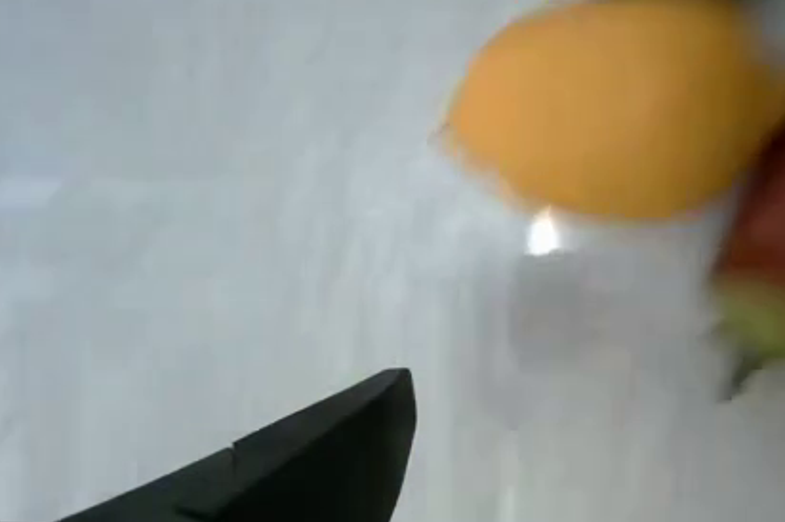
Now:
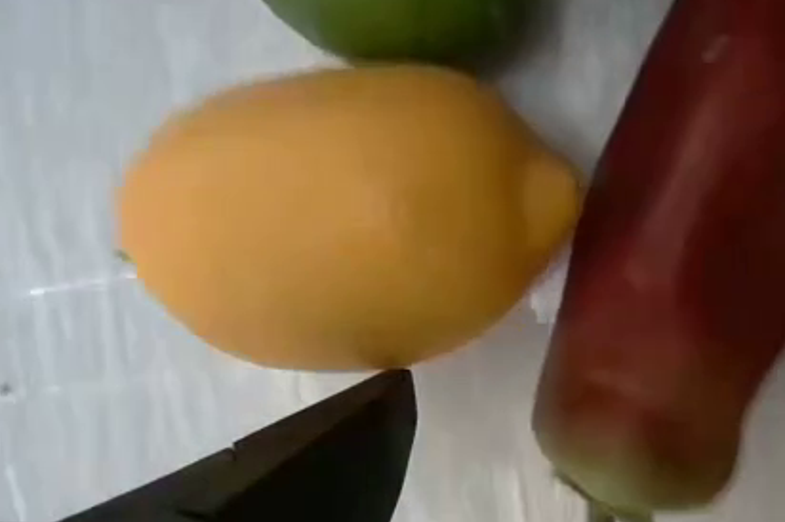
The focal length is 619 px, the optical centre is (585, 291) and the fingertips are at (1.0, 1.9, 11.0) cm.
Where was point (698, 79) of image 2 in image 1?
out of view
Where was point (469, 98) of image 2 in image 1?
[725, 17]
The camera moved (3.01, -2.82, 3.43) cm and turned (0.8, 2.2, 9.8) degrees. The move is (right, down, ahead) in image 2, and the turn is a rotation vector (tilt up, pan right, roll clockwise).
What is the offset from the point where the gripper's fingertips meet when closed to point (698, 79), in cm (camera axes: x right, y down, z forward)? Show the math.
In image 1: out of view, so can't triangulate
Estimated depth ~ 9.7 cm
Right of the camera = (x - centre x) * depth / focal length = (698 - 585) * 9.7 / 619 = 1.8 cm
Down from the camera = (y - centre y) * depth / focal length = (79 - 291) * 9.7 / 619 = -3.3 cm
From the fingertips = (right, down, depth) - fingertips = (1.8, -3.3, 9.7) - (1.0, 1.9, 11.0) = (0.8, -5.2, -1.3) cm
Between the fingers? no
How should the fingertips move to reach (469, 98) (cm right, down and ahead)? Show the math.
In image 1: (725, 17)
Lens distortion: small
With the camera's turn undone = (725, 17) rotated by (-0.8, -2.2, -9.8) degrees = (652, 11)
Shift in x = 652 - 469 = 183 px
Pixels from centre = 652 - 585 = 67 px
Depth = (focal length * move right - pixels from centre * move ahead) / shift = (619 * 3.01 - 67 * 3.43) / 183 = (1863.19 - 229.81) / 183 = 1633.38 / 183 = 8.9 cm
Right of the camera = (x - centre x) * depth / focal length = (469 - 585) * 8.9 / 619 = -1.7 cm
Down from the camera = (y - centre y) * depth / focal length = (98 - 291) * 8.9 / 619 = -2.8 cm
From the fingertips = (right, down, depth) - fingertips = (-1.7, -2.8, 8.9) - (1.0, 1.9, 11.0) = (-2.7, -4.7, -2.1) cm
Between the fingers? no
